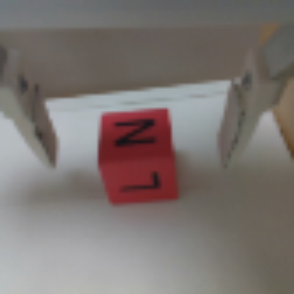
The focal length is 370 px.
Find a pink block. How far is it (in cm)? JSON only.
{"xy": [141, 159], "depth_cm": 15.4}
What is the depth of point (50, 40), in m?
0.298
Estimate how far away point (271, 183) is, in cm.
18.1
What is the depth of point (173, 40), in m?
0.306
